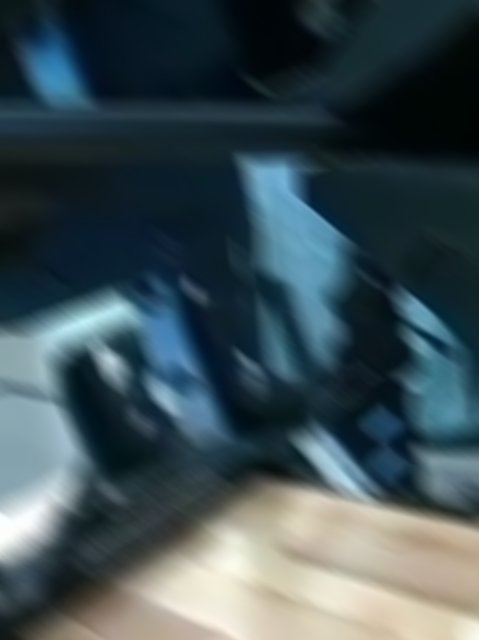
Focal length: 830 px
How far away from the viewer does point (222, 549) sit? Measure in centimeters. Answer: 64.6 cm
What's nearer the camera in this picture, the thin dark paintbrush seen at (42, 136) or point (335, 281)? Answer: the thin dark paintbrush seen at (42, 136)
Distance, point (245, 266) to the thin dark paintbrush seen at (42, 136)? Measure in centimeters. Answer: 9.0 cm
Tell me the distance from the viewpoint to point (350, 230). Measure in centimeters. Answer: 8.7 cm
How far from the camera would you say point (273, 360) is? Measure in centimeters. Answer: 18.8 cm
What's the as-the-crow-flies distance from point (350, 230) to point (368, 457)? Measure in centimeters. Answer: 78.7 cm
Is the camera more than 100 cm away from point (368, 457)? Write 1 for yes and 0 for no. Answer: 0
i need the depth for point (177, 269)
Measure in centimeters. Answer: 17.0 cm
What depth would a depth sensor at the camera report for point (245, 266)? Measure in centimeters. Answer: 17.6 cm
